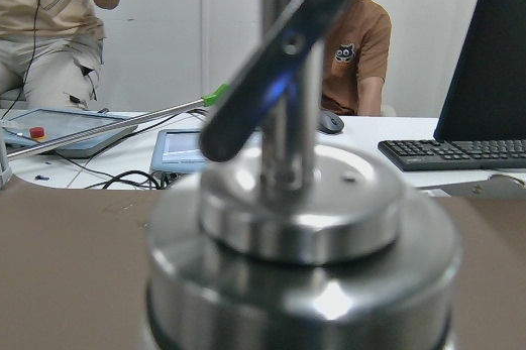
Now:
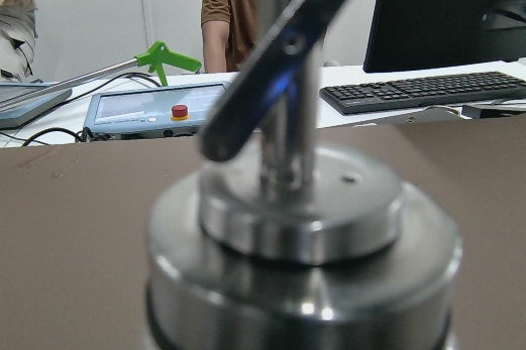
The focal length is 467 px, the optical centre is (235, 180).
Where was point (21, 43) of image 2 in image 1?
[90, 71]
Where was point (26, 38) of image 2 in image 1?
[94, 66]
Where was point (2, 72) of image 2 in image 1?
[71, 97]
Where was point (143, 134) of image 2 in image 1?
hidden
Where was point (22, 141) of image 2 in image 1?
[93, 172]
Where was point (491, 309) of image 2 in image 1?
out of view
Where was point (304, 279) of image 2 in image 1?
moved
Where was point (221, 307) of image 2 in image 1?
moved
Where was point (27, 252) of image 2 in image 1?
[123, 304]
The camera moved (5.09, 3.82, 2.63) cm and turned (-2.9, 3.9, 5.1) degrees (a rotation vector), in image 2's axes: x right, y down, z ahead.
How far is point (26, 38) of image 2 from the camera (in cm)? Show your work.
Same point in image 1: (94, 66)
Lens distortion: small
With the camera's turn undone = (94, 66) rotated by (2.9, -3.9, -5.1) degrees = (45, 53)
Shift in x = 45 - 26 = 19 px
Pixels from centre = 45 - 235 = -190 px
Depth = (focal length * move right - pixels from centre * move ahead) / shift = (467 * 5.09 - (-190) * 2.63) / 19 = (2377.03 - (-499.7)) / 19 = 2876.73 / 19 = 151.4 cm
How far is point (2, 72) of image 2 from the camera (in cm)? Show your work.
Same point in image 1: (71, 97)
Lens distortion: small
With the camera's turn undone = (71, 97) rotated by (2.9, -3.9, -5.1) degrees = (24, 87)
Shift in x = 24 - 2 = 22 px
Pixels from centre = 24 - 235 = -211 px
Depth = (focal length * move right - pixels from centre * move ahead) / shift = (467 * 5.09 - (-211) * 2.63) / 22 = (2377.03 - (-554.93)) / 22 = 2931.96 / 22 = 133.3 cm
